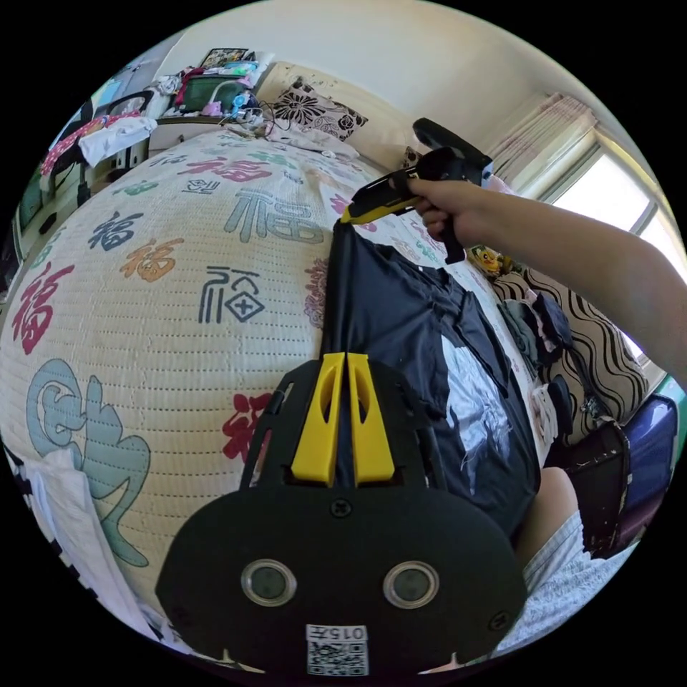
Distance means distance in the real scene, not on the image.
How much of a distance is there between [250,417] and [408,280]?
304mm

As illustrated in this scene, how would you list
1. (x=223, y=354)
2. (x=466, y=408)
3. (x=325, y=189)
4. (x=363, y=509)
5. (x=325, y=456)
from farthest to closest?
1. (x=325, y=189)
2. (x=466, y=408)
3. (x=223, y=354)
4. (x=325, y=456)
5. (x=363, y=509)

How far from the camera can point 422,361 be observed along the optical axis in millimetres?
239

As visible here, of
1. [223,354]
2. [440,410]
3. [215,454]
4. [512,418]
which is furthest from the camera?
[512,418]

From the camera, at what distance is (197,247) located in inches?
6.25

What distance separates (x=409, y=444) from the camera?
0.069 metres

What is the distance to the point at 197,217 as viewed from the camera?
0.176m

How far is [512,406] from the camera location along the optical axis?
0.343 meters

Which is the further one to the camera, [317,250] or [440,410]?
[317,250]

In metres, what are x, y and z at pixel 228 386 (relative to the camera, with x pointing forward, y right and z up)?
(0.125, -0.081, -0.025)

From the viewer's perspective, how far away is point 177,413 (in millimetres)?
99

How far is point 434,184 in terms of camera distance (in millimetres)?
150

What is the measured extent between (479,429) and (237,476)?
0.305 meters

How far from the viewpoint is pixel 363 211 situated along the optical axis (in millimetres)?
225

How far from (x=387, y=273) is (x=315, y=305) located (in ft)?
0.520

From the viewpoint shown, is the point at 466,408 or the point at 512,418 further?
the point at 512,418

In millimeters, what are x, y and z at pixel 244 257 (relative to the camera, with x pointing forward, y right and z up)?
(183, -106, 97)

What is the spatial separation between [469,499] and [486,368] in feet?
0.824

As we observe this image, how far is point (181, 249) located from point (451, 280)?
50.9 cm

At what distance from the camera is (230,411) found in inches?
4.64

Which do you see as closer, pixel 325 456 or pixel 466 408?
pixel 325 456

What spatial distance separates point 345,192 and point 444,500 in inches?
24.10

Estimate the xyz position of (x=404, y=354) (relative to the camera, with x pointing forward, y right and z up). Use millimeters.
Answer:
(233, 71, -5)
